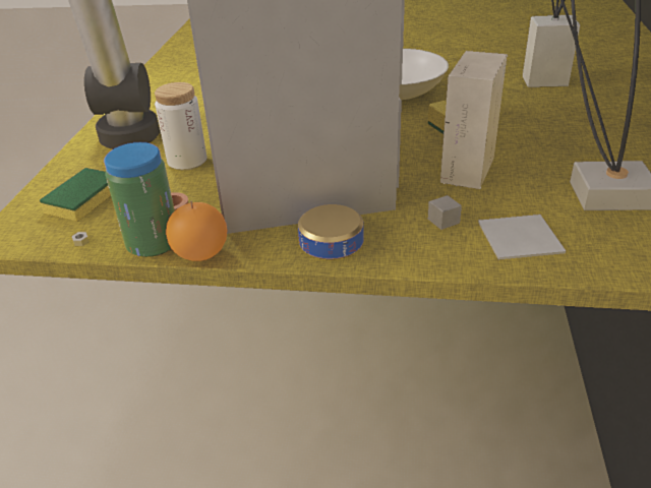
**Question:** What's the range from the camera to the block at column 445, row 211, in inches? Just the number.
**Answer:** 33.1

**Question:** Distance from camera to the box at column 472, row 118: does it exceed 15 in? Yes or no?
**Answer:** yes

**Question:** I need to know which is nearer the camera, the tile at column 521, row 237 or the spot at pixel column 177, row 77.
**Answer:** tile at column 521, row 237

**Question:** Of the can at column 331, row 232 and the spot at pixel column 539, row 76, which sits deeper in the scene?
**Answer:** spot at pixel column 539, row 76

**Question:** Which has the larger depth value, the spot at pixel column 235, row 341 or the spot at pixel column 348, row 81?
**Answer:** spot at pixel column 235, row 341

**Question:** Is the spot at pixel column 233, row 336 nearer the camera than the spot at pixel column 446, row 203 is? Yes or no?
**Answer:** no

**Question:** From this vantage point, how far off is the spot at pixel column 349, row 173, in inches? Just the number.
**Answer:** 33.6

